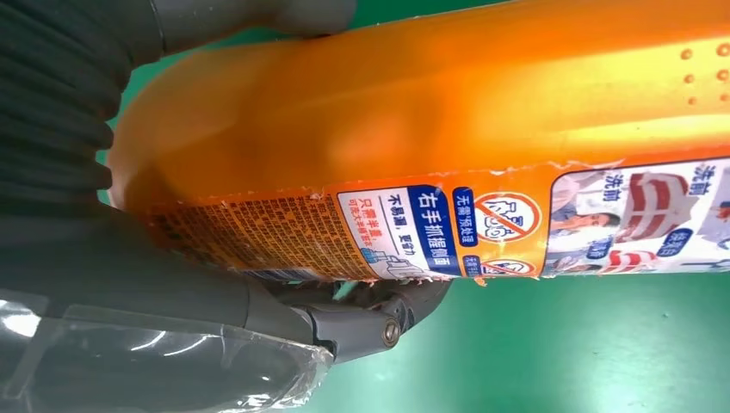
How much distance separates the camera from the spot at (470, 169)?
8.5 centimetres
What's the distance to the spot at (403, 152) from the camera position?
8.7 centimetres
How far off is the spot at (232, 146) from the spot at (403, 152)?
4.6 centimetres
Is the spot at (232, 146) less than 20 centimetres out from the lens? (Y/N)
Y
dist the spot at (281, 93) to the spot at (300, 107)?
0.8 centimetres
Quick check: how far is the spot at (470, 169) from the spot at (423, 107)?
1.8 centimetres
